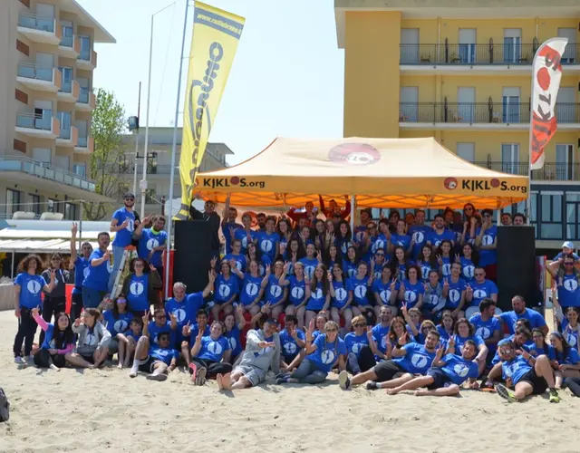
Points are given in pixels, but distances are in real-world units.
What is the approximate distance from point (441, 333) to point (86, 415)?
15.1 ft

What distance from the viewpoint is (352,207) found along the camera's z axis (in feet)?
39.9

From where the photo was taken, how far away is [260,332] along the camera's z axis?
9.66m

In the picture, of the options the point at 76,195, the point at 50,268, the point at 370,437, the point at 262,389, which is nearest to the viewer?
the point at 370,437

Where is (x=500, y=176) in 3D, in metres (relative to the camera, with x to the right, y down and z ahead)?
(3.02, -0.72, 11.03)

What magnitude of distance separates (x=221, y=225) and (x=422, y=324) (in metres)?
3.88

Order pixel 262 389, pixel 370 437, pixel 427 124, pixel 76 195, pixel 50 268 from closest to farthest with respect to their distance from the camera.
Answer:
pixel 370 437
pixel 262 389
pixel 50 268
pixel 427 124
pixel 76 195

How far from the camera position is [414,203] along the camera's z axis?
47.4 ft

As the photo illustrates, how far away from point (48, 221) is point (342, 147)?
22.0m

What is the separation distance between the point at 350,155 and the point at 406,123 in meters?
21.6

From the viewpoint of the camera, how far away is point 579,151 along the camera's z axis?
3356 cm

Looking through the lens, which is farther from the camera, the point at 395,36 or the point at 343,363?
the point at 395,36

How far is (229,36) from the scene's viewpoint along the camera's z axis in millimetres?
11688

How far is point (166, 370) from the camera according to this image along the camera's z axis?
9.63m

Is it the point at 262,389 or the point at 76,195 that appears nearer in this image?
the point at 262,389

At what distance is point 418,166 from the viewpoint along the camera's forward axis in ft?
38.4

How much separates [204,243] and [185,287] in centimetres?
85

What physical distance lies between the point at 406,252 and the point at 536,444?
16.2 feet

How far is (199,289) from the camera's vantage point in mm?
11016

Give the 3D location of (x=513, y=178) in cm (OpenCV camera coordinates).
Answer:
(320, -68, 1101)

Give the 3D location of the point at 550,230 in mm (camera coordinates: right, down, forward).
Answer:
(11276, 176, 33281)

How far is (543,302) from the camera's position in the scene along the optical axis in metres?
10.9

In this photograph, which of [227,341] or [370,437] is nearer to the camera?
[370,437]
